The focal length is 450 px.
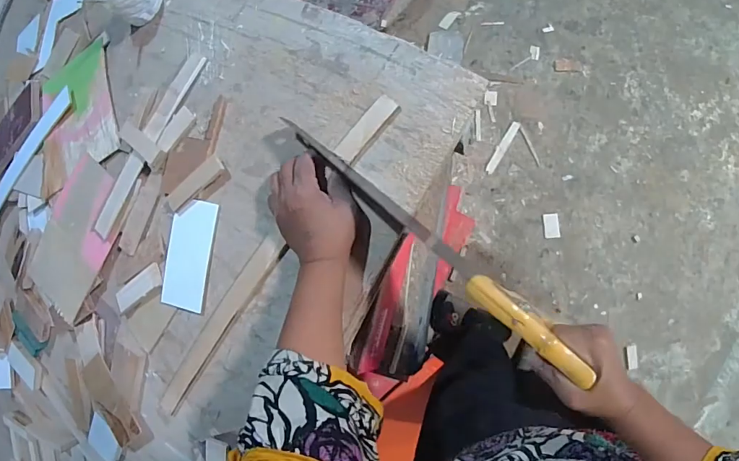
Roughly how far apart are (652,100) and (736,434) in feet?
3.626

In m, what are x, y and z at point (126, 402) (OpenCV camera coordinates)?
(-0.354, 0.227, 0.531)

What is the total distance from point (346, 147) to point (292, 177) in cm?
7.5

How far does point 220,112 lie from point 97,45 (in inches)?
12.60

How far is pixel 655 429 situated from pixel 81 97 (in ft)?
2.838

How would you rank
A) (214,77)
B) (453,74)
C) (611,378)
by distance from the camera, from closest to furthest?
(611,378), (453,74), (214,77)

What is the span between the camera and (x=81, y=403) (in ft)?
1.824

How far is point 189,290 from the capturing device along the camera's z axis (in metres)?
0.525

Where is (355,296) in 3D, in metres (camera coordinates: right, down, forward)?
(-0.016, 0.072, 0.486)

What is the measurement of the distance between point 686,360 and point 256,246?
123.1 centimetres

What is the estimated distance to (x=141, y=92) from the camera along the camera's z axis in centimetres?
56.5

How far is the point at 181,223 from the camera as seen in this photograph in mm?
532

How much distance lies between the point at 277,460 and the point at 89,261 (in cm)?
43.9

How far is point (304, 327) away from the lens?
0.414 meters

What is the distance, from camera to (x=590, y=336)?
0.343m

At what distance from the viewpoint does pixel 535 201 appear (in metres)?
1.145

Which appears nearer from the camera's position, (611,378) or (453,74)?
(611,378)

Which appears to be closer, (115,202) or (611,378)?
(611,378)

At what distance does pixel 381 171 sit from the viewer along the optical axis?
0.486 m

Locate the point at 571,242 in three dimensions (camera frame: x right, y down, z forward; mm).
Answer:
(540, 20, 1114)

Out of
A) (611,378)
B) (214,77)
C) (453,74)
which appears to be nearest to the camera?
(611,378)

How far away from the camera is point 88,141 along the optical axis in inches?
22.46
